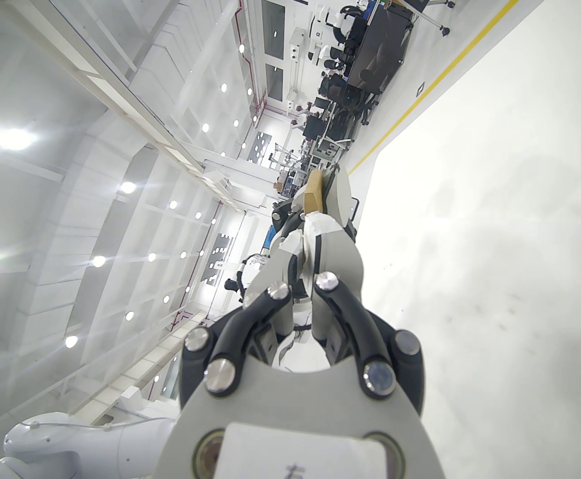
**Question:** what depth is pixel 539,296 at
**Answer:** 177 millimeters

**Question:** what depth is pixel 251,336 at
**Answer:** 85 millimeters

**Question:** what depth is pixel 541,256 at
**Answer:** 185 millimeters

